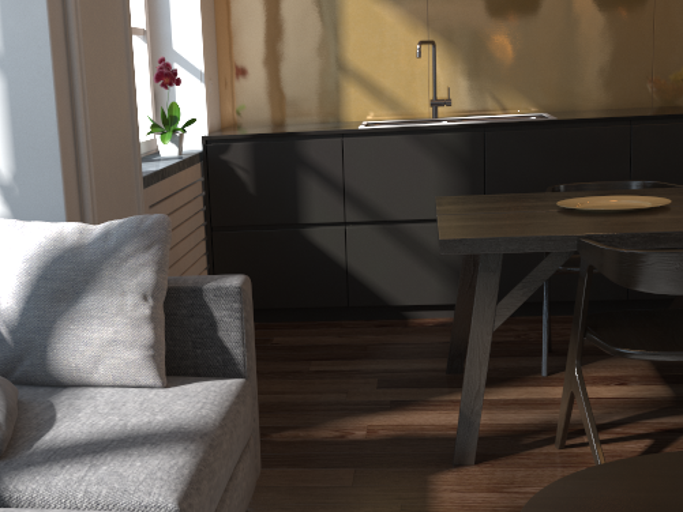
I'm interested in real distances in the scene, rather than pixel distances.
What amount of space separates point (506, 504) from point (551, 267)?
72cm

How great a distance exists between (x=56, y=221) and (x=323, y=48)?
9.64 ft

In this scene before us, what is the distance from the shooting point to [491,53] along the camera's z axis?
6124 millimetres

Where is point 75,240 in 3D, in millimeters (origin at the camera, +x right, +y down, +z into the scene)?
(-671, -41, 3018)

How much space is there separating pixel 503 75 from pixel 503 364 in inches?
74.7

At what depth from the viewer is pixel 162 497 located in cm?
222

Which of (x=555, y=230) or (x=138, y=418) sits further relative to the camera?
(x=555, y=230)

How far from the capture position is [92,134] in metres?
3.78

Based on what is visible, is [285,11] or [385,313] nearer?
[385,313]

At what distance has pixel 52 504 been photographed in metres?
2.21

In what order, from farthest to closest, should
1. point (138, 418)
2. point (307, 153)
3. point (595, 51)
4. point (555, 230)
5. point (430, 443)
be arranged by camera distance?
1. point (595, 51)
2. point (307, 153)
3. point (430, 443)
4. point (555, 230)
5. point (138, 418)

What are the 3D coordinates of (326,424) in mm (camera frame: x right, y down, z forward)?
(-50, 567, 4042)

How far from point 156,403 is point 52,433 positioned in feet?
1.02

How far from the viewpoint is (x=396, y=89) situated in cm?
618

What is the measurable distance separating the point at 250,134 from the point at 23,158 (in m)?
2.17

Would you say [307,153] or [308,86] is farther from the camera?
[308,86]

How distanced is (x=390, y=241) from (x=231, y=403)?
110 inches

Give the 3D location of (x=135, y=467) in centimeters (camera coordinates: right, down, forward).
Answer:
(-41, 42, 234)

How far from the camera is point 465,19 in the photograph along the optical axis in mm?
6106

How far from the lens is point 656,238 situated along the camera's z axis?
136 inches

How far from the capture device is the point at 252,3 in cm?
616

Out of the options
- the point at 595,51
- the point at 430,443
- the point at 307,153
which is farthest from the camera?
the point at 595,51

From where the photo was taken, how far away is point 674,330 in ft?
11.4
